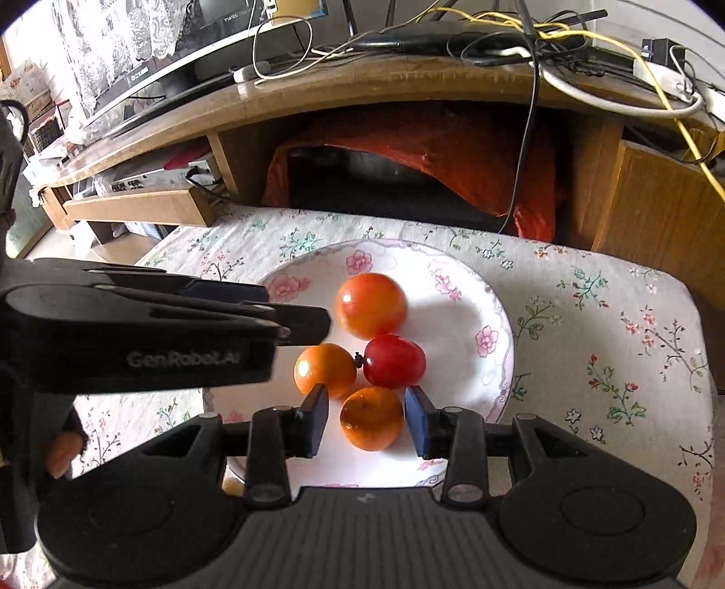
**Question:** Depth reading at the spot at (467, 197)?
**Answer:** about 0.311 m

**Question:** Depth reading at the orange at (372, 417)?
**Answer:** about 0.154 m

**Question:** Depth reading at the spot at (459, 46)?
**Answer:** about 0.250 m

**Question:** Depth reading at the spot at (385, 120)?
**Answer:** about 0.345 m

